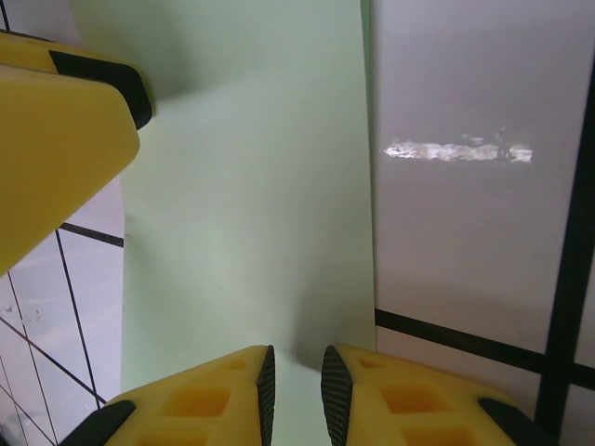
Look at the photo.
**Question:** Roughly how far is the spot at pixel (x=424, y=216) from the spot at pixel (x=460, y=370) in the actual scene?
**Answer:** Estimated: 32 millimeters.

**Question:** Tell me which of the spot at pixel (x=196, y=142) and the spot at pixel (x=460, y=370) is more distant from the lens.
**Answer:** The spot at pixel (x=196, y=142).

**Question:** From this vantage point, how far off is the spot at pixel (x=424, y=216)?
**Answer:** Roughly 68 millimeters from the viewpoint.

